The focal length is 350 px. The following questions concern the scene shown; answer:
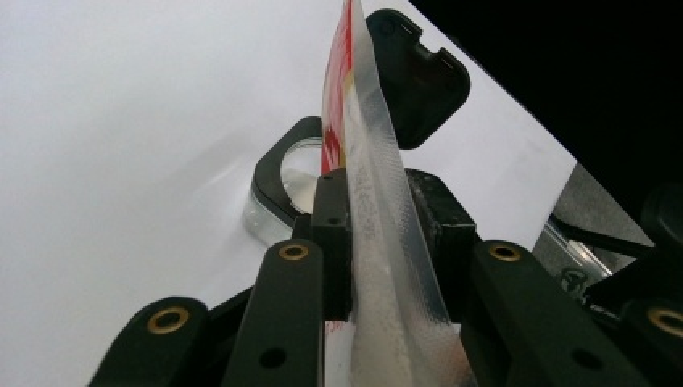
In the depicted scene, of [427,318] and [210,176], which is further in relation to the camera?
[210,176]

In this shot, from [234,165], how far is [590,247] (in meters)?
1.455

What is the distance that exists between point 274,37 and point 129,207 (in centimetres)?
21.7

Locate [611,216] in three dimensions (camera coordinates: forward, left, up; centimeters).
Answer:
(138.4, -107.6, -9.2)

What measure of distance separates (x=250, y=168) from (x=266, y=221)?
0.251ft

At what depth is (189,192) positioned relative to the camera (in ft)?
0.899

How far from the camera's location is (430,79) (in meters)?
0.198

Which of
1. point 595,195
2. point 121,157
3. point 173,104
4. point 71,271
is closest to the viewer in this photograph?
point 71,271

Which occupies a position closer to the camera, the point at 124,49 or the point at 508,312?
the point at 508,312

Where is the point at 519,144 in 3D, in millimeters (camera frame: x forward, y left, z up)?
(421, -215, 60)

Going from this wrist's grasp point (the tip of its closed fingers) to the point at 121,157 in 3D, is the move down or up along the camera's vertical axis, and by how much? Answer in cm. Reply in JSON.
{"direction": "up", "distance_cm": 3.0}

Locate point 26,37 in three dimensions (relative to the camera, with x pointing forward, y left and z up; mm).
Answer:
(274, 248, 123)

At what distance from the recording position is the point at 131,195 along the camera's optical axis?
25.9 cm

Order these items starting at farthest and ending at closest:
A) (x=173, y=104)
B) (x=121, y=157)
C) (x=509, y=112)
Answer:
(x=509, y=112) > (x=173, y=104) > (x=121, y=157)

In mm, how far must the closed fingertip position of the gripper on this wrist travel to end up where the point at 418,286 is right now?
42

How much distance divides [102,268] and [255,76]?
206mm

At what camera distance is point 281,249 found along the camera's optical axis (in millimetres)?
78

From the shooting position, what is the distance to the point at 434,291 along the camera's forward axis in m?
0.074

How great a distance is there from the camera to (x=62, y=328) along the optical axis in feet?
0.712

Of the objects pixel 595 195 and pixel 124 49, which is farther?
pixel 595 195

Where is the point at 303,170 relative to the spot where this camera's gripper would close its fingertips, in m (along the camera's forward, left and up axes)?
(0.205, 0.044, 0.023)

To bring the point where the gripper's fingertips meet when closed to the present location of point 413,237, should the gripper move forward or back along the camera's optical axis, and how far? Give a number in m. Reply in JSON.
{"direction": "back", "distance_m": 0.030}

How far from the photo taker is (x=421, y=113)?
213 mm

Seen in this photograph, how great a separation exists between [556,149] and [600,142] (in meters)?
0.781

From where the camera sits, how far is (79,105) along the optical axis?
0.884 ft

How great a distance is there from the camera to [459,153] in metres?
0.386

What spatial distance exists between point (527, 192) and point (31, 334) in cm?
45.1
